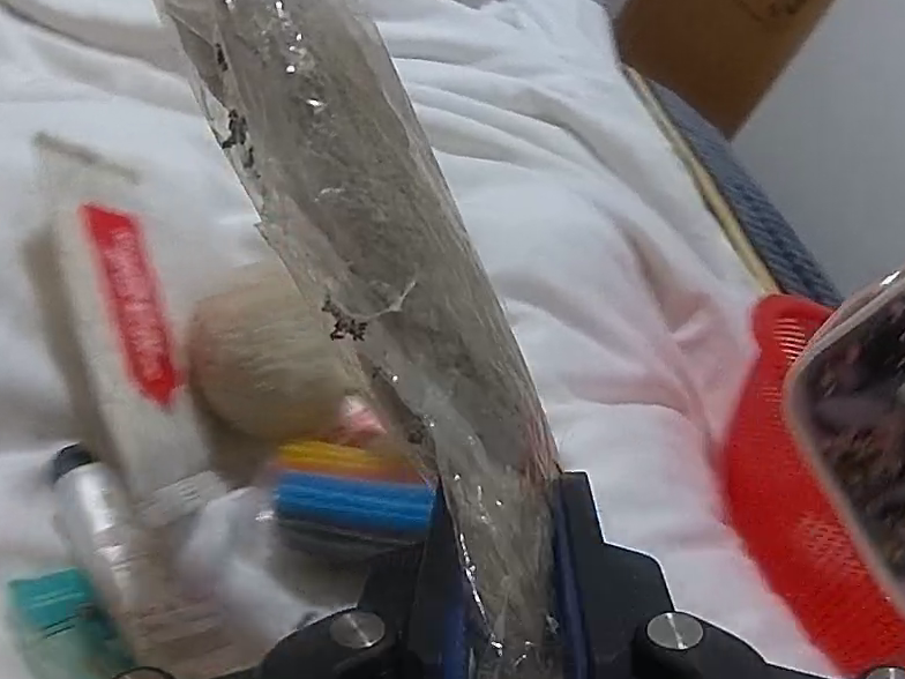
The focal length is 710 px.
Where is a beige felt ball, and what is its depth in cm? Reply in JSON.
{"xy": [271, 374], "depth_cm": 23.9}
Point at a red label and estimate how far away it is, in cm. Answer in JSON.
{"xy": [129, 290], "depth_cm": 22.9}
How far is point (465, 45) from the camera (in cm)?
65.3
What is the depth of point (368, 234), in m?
0.085
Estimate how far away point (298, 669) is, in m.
0.069
